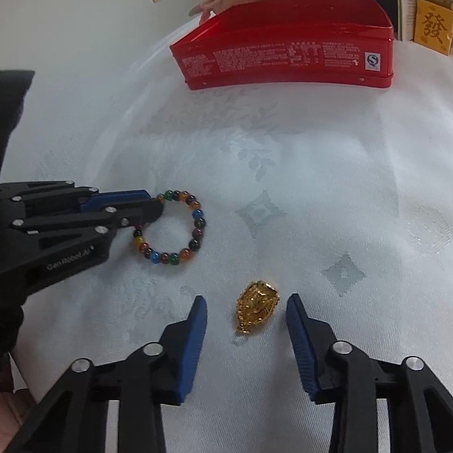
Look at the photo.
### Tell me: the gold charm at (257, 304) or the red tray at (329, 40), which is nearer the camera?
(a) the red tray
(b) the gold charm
b

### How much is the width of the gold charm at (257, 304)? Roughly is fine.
2 cm

